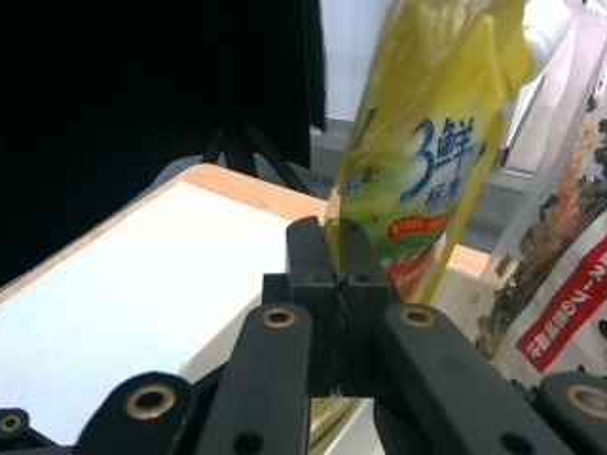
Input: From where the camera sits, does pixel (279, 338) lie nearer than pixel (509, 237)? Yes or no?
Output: Yes
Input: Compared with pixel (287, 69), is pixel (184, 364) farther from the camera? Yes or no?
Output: No
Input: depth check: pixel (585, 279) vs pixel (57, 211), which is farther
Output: Pixel (57, 211)
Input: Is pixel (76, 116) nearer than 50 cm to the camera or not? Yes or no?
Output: No
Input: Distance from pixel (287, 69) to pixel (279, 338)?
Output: Roughly 124.9 cm
